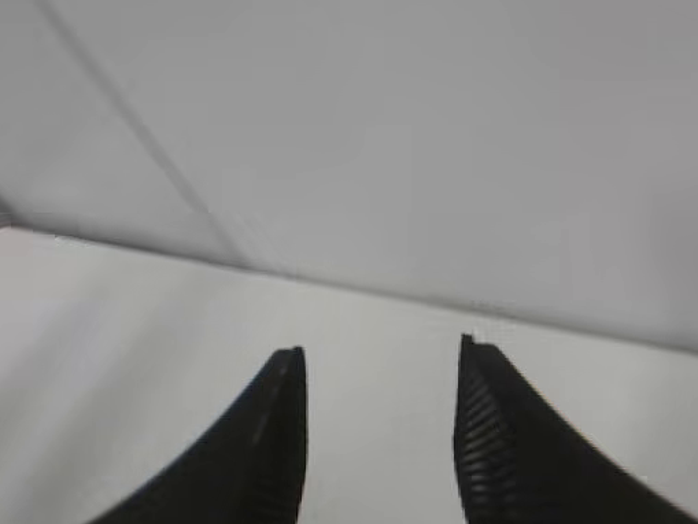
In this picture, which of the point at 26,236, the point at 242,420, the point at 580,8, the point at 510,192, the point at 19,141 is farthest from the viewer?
the point at 26,236

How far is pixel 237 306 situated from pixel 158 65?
221 millimetres

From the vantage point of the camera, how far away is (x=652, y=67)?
0.24 meters

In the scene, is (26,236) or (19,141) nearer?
(19,141)

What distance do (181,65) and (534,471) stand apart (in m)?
0.36

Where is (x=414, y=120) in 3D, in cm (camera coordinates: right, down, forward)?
(3.2, -7.0, 32.8)

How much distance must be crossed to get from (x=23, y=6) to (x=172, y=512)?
43.0cm

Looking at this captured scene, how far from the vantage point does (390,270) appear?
469 millimetres

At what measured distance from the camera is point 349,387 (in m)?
0.46

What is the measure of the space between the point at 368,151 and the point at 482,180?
6.7 cm

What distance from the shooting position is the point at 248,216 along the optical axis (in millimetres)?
510

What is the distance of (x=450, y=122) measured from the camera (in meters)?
0.32

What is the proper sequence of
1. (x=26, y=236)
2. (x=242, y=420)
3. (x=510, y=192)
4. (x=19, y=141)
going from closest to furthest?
(x=242, y=420) → (x=510, y=192) → (x=19, y=141) → (x=26, y=236)

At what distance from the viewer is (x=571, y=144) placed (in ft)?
0.95

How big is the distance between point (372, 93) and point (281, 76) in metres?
0.06

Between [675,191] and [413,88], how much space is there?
0.407 ft

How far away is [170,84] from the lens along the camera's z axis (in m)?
0.42

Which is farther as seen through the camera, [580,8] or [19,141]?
[19,141]

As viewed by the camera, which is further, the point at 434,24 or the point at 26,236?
the point at 26,236

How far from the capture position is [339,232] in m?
0.46

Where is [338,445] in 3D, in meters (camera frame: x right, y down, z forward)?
(-0.007, 0.116, 0.431)

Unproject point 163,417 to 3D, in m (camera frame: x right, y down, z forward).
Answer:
(-0.138, 0.116, 0.516)

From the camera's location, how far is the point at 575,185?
0.31 m
